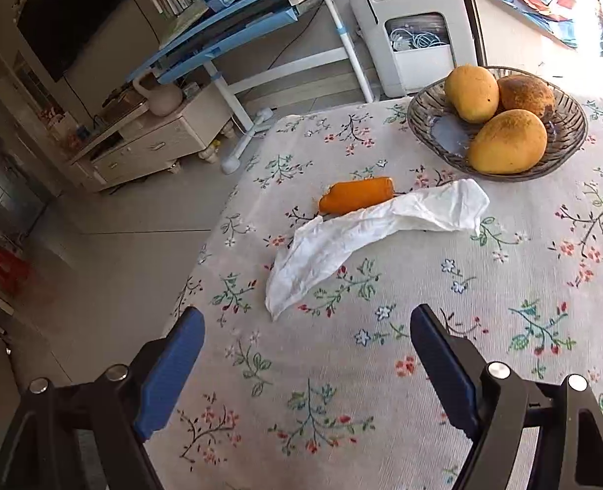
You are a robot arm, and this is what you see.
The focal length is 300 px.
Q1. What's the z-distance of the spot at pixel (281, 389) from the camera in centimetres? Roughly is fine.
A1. Somewhere near 16 cm.

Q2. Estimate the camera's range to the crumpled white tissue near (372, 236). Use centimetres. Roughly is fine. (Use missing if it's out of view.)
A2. Somewhere near 18 cm.

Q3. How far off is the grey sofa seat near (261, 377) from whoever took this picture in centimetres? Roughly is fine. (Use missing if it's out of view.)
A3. missing

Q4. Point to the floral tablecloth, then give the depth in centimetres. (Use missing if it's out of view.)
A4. (529, 345), 11 cm

